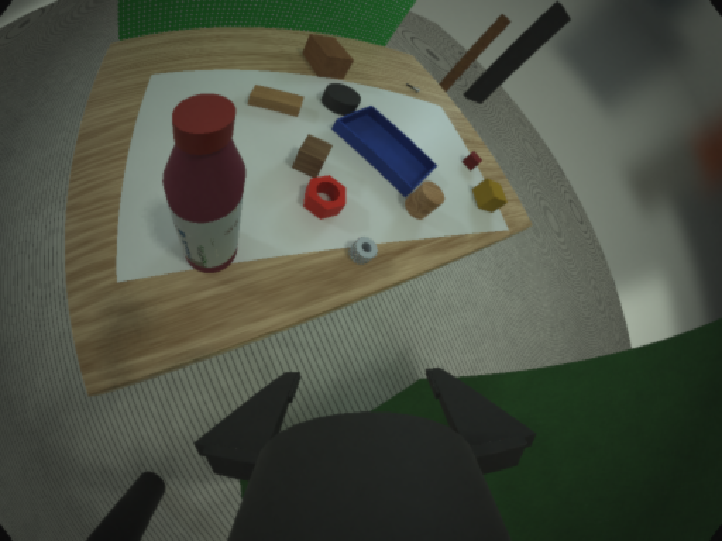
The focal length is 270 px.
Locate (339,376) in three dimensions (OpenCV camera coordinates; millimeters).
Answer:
(-73, 356, 868)

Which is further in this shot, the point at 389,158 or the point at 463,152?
the point at 463,152

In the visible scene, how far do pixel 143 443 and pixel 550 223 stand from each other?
3.10 metres

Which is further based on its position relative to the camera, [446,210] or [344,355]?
[344,355]

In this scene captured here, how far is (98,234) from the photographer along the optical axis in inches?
6.49

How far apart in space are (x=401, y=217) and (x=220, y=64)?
0.36m

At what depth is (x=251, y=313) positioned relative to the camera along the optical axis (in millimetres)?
213

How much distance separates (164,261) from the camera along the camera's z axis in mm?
191

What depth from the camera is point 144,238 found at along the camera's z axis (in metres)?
0.19

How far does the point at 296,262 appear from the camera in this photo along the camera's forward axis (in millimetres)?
246

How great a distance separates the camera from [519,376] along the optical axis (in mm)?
583

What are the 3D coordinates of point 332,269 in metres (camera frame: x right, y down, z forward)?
(-0.027, -0.001, 0.259)

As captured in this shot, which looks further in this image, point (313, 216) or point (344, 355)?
point (344, 355)

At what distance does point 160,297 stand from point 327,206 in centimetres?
17.4

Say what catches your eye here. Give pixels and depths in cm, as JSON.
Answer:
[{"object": "cube", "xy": [312, 155], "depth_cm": 25.9}, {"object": "bottle", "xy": [205, 181], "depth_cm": 11.3}, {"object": "cap", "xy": [340, 99], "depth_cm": 32.8}, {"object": "tray", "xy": [387, 147], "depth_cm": 35.8}, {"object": "cylinder", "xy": [425, 200], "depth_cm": 30.5}, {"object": "nut", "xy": [330, 192], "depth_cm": 28.1}]

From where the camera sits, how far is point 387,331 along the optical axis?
3.303ft

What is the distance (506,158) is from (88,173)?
2.76 meters

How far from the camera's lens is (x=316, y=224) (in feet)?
0.88
